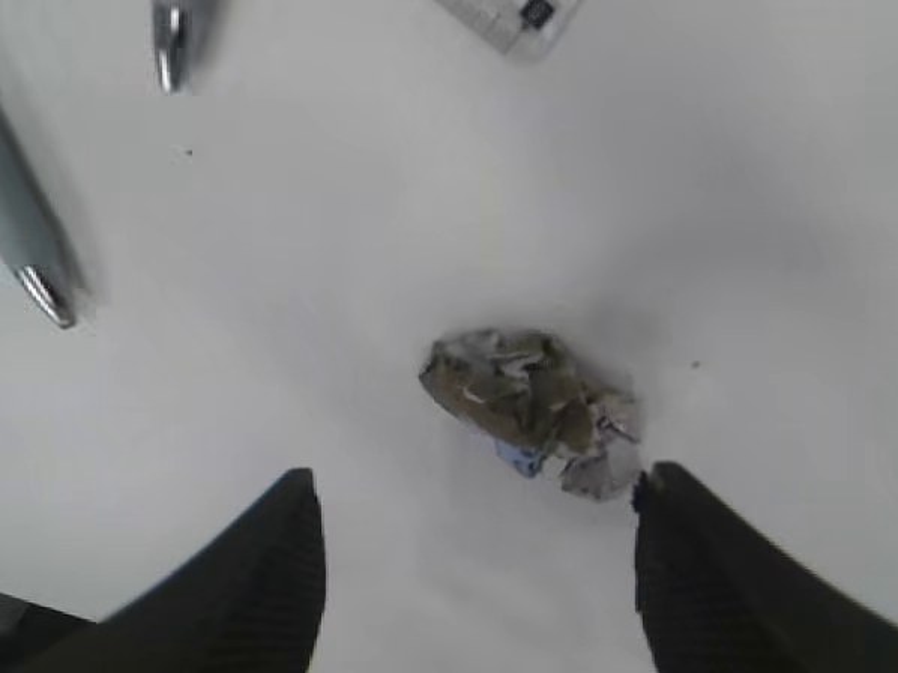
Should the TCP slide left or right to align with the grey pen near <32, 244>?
left
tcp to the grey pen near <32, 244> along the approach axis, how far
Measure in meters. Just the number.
0.066
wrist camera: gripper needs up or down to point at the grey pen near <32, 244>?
up
